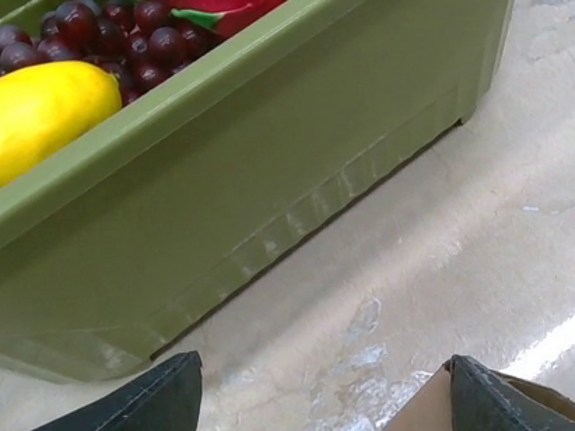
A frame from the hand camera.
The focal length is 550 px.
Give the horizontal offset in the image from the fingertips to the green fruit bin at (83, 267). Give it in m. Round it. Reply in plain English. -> Something like 0.09 m left.
